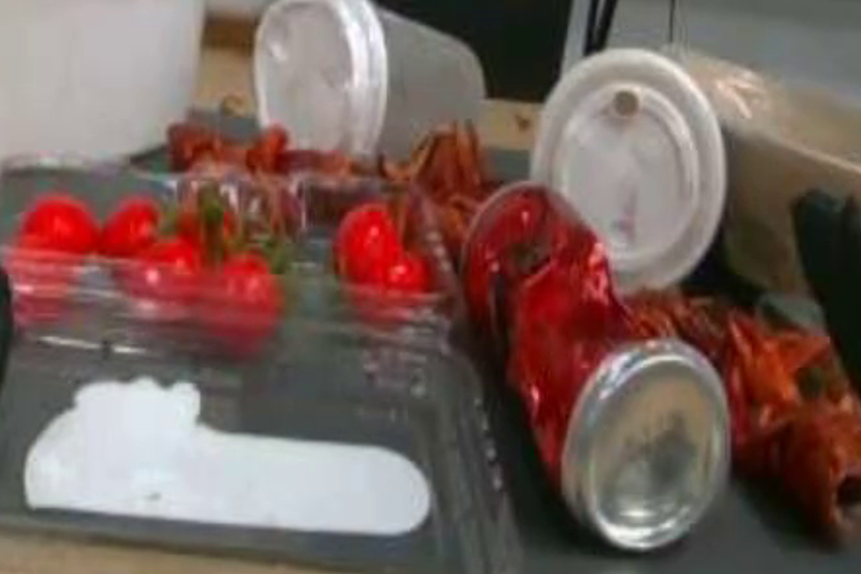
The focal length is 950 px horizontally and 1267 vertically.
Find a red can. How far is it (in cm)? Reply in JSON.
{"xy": [601, 368], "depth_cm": 27.1}
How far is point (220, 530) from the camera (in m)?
0.27
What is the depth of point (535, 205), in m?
0.37
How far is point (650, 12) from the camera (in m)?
2.91
